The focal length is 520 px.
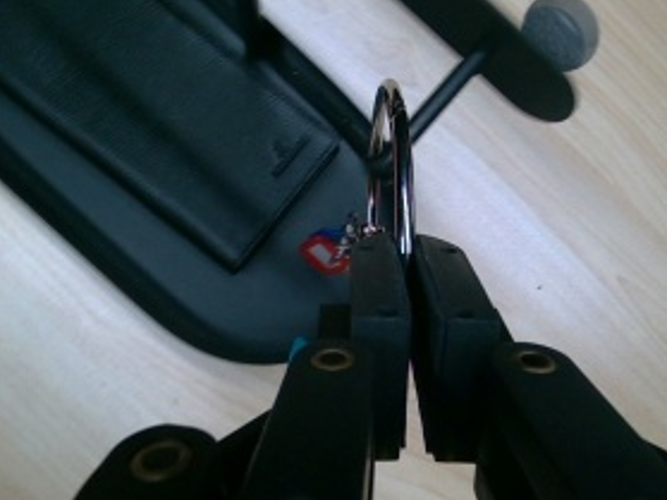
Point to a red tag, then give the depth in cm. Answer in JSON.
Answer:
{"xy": [323, 252], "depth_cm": 29.8}

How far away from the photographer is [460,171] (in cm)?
31.0

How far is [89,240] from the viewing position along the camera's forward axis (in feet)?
0.97

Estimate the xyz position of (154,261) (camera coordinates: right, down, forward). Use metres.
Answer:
(-0.100, 0.007, 0.296)

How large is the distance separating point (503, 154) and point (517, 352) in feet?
0.85

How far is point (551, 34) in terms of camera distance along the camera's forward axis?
31.6 centimetres

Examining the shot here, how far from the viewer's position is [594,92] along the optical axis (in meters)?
0.32

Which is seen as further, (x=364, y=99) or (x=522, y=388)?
(x=364, y=99)

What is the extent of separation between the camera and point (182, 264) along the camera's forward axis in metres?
0.30

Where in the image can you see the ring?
(390,154)

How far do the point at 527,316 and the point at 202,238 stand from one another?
19.8 centimetres

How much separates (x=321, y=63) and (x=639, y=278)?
0.24 meters

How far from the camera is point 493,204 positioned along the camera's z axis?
0.31 meters

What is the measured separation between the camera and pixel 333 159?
0.30m

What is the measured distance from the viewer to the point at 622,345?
0.31 meters

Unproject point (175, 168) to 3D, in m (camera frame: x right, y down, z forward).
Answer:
(-0.089, -0.046, 0.300)

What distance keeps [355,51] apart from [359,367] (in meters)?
0.27

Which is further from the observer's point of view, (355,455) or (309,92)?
(309,92)
